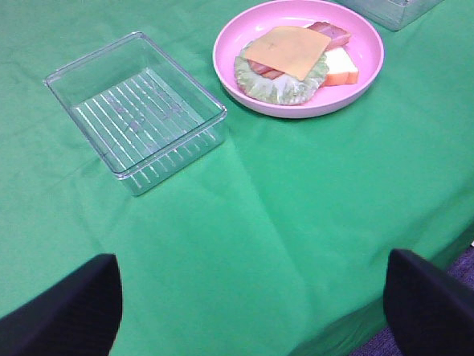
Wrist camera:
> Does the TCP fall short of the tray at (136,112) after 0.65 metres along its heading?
No.
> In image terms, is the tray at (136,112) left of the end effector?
Yes.
